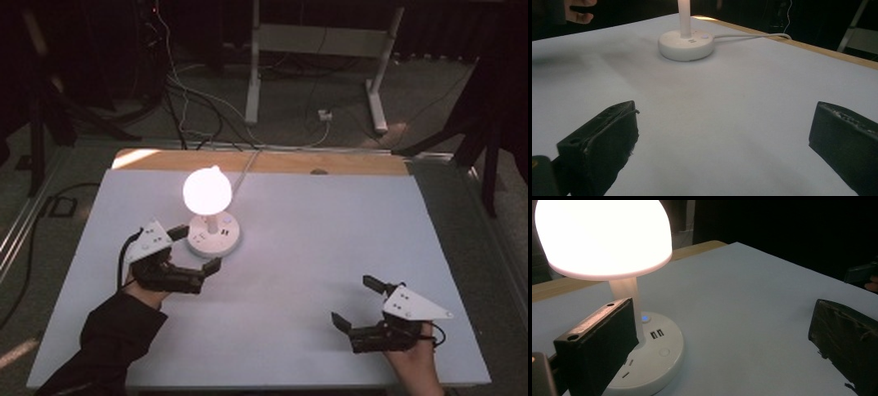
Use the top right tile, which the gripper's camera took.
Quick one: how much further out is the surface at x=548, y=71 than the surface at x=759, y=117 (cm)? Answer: about 9.1 centimetres
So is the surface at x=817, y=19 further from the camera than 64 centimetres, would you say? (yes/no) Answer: yes
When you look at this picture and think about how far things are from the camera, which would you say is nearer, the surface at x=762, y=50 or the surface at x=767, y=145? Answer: the surface at x=767, y=145
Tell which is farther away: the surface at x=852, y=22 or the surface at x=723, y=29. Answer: the surface at x=852, y=22
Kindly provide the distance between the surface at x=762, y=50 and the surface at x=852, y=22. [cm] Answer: about 148.3 centimetres
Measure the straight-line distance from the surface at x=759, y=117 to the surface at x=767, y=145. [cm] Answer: about 4.3 centimetres
